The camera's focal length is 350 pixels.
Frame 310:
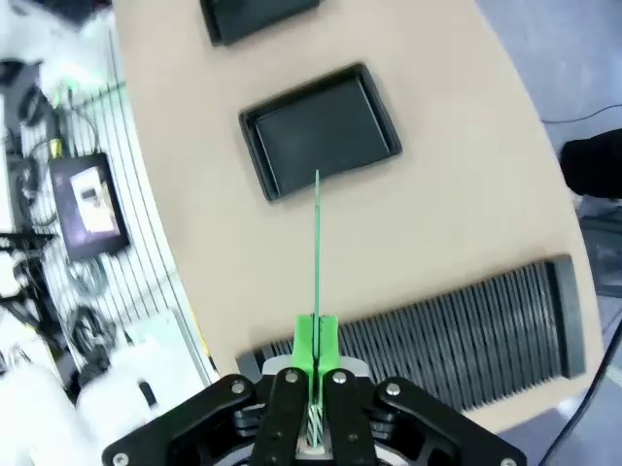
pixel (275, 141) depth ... 48.2 cm
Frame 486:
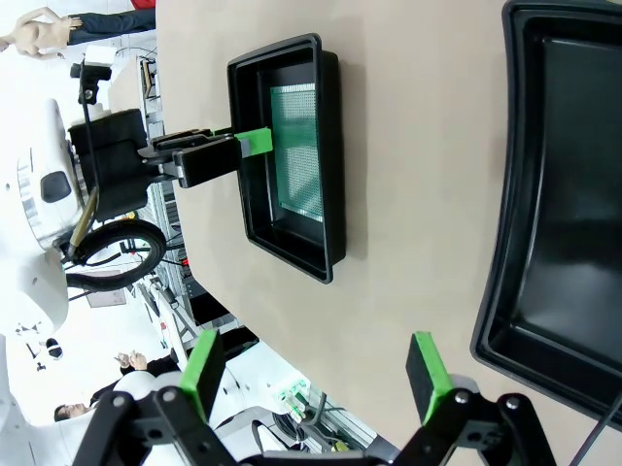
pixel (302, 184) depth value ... 31.4 cm
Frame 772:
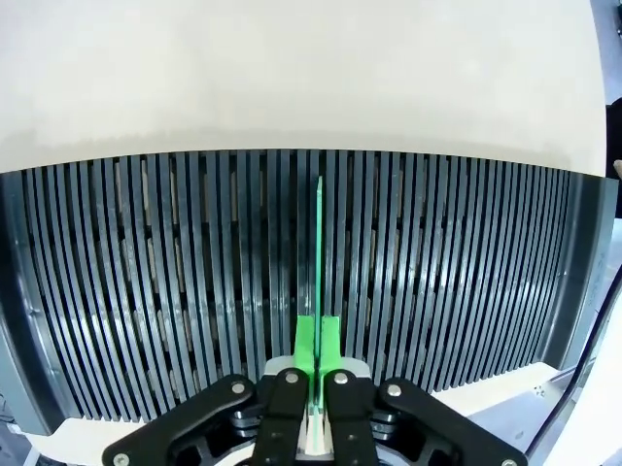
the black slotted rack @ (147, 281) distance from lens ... 18.0 cm
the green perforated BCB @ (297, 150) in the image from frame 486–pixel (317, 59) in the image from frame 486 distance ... 10.8 cm
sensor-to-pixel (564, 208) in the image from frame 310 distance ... 40.7 cm
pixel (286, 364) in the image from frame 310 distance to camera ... 12.0 cm
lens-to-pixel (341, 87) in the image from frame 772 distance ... 19.7 cm
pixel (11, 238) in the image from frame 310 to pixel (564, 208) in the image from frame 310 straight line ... 121.4 cm
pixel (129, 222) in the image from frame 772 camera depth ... 17.0 cm
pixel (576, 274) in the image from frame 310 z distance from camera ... 40.6 cm
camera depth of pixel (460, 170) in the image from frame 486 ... 19.1 cm
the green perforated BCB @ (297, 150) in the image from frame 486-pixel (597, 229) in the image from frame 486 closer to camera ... Pixel (597, 229) in the image from frame 486
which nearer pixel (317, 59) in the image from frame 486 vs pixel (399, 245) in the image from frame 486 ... Pixel (317, 59) in the image from frame 486
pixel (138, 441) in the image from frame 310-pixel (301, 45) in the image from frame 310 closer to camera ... Pixel (138, 441) in the image from frame 310
